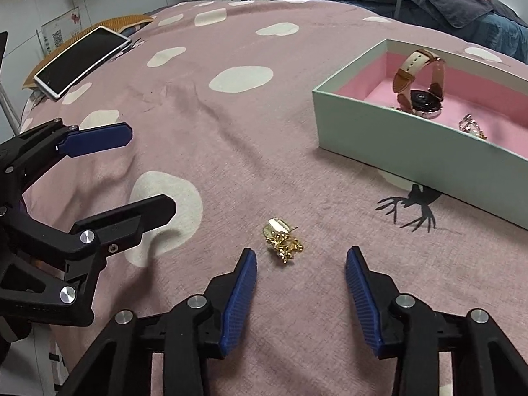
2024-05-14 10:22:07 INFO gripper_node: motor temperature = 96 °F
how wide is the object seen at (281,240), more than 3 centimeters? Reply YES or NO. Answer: NO
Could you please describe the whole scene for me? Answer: Black gripper fingers, some with blue pads, reach over a surface covered in dusty pink cloth with pale spots, where a small gold-coloured piece lies. To the right is a pale green box with a pink interior holding a wristwatch and a small shiny item. A dark flat device rests near the far left edge of the cloth.
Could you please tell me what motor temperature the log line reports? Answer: 96 °F
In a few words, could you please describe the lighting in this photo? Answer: Soft, fairly even indoor lighting
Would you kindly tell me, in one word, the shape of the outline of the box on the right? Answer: Rectangular
